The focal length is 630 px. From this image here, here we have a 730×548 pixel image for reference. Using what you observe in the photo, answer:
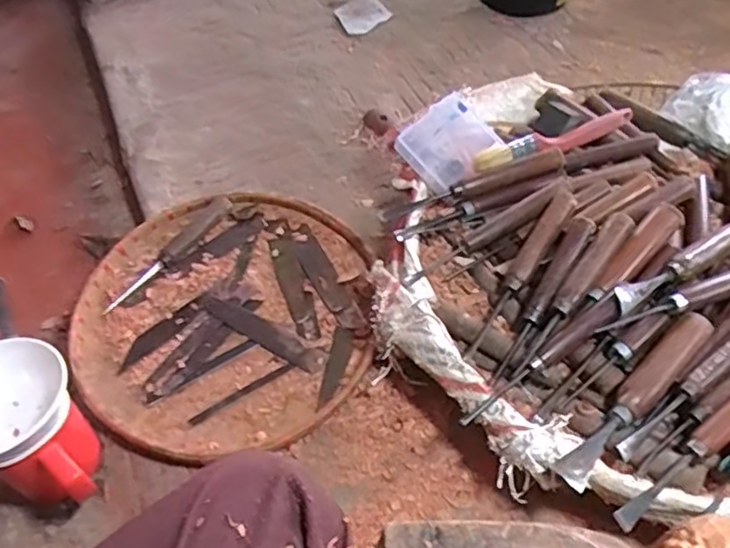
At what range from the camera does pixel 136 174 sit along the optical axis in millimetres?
795

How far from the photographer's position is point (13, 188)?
0.872 metres

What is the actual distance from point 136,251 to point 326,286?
8.46 inches

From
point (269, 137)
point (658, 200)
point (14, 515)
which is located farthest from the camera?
point (269, 137)

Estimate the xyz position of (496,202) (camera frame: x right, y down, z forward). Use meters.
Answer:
(0.124, -0.067, 0.596)

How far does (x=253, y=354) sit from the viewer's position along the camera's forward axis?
0.600 meters

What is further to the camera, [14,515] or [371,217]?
[371,217]

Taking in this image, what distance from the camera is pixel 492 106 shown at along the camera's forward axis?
0.661 m

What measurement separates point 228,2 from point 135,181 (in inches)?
13.46

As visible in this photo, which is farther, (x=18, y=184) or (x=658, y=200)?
(x=18, y=184)

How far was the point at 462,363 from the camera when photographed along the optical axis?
496mm

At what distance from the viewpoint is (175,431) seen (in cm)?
55.9

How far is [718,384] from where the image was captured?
1.534 feet

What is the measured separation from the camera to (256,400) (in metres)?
0.572

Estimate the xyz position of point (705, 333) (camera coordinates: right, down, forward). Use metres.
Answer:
(0.263, 0.046, 0.490)

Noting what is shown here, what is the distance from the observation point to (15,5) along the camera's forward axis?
1150 mm

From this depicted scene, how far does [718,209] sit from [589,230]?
16.9cm

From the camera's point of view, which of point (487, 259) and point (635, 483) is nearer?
point (635, 483)

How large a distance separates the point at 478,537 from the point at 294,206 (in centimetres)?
44.8

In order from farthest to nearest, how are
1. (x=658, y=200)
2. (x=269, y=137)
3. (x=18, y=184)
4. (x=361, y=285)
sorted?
(x=18, y=184) → (x=269, y=137) → (x=361, y=285) → (x=658, y=200)

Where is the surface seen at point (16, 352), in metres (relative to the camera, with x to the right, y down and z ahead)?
(-0.270, 0.061, 0.491)

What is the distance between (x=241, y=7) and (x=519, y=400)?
72.5 centimetres

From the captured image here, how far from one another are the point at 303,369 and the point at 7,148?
2.146ft
